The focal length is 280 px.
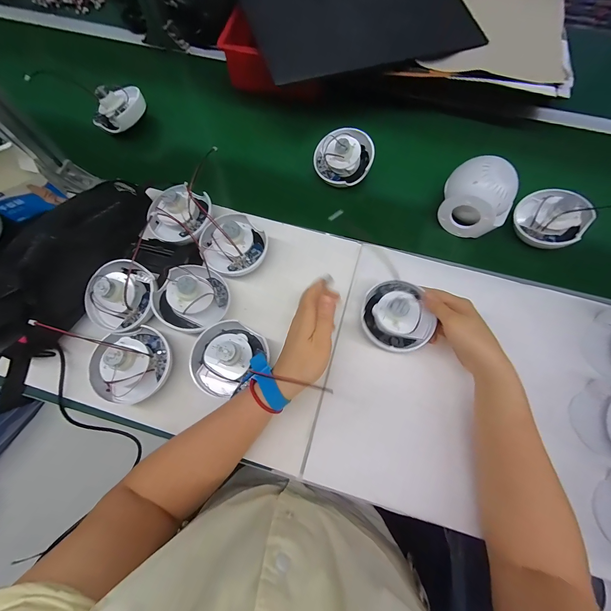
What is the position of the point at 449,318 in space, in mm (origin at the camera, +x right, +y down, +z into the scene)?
(197, 18, 381)

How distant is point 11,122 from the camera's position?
1.342ft

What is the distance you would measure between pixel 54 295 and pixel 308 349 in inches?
15.29

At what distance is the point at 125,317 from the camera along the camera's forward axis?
1.353ft

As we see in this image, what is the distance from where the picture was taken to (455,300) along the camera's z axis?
0.388 metres

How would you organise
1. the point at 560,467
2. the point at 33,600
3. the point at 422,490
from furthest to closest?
the point at 560,467 → the point at 422,490 → the point at 33,600

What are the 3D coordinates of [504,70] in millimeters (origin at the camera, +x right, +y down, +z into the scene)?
(407, -481, 569)

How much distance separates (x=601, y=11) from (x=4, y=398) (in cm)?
242.2

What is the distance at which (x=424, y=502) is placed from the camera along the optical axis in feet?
1.204

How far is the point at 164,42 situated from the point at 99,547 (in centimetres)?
92.9

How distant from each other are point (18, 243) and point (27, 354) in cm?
17.8

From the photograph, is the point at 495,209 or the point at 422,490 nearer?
the point at 422,490

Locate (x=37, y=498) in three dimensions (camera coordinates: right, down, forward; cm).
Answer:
(-58.7, 42.2, 61.0)

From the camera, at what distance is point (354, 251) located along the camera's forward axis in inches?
19.00

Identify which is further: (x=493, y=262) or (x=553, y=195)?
(x=493, y=262)

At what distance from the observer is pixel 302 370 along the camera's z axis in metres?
0.321

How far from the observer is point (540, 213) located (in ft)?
1.543

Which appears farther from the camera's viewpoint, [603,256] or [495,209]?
[603,256]

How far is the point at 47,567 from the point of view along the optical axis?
0.746 feet

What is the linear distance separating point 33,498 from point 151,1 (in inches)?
42.65

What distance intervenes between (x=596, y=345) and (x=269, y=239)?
54.0 centimetres

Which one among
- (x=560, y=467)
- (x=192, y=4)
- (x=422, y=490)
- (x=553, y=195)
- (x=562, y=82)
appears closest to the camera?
(x=422, y=490)

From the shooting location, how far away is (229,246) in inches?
16.94
